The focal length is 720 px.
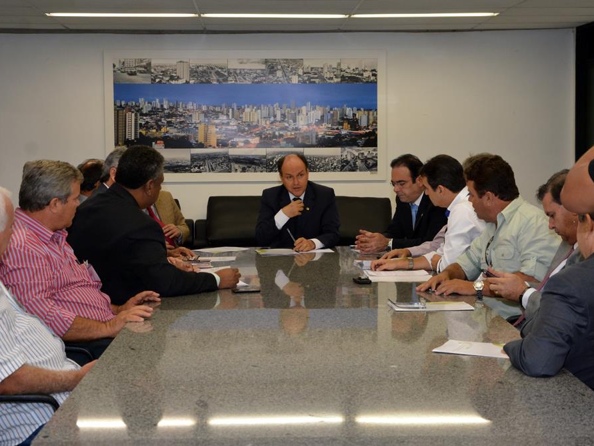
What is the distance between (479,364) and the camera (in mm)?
2032

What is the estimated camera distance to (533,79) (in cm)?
789

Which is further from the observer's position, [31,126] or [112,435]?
[31,126]

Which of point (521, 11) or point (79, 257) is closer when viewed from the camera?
point (79, 257)

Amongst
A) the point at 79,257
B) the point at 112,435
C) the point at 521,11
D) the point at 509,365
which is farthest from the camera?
the point at 521,11

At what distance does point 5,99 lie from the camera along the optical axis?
24.8 feet

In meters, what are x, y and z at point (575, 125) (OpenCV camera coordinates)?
(3.00, -1.04, 7.87)

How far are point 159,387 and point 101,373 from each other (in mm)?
230

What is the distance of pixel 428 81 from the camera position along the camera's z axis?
308 inches

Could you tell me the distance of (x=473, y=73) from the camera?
7.88 metres

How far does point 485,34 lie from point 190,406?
6.98 m

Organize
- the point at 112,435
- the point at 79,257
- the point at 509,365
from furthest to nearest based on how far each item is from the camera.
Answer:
the point at 79,257, the point at 509,365, the point at 112,435

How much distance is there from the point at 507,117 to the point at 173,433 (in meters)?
7.03

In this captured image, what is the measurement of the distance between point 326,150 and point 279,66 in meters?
1.03

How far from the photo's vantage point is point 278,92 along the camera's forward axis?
306 inches

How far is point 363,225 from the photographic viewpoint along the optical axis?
24.3 feet

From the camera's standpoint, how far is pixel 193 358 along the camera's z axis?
211cm

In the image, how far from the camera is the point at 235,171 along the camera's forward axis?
7.77 m

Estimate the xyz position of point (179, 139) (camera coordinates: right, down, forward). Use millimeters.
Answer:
(-1249, -891, 7691)

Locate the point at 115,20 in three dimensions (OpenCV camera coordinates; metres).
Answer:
(-1.73, -1.93, 6.90)

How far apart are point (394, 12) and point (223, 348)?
5.16 metres

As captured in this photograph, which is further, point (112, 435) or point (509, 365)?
point (509, 365)

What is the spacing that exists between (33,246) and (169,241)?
242 cm
